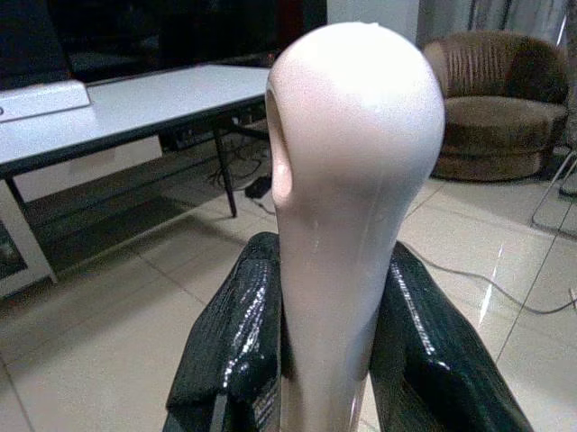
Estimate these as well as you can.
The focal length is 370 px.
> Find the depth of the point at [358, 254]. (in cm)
6.1 centimetres.
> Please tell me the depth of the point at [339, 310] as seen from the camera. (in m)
0.066 metres.
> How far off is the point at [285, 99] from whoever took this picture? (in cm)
6.1 centimetres.
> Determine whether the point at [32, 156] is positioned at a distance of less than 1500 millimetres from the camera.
Yep.
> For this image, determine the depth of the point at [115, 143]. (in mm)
766 millimetres.
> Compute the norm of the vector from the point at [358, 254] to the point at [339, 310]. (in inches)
0.5 inches.
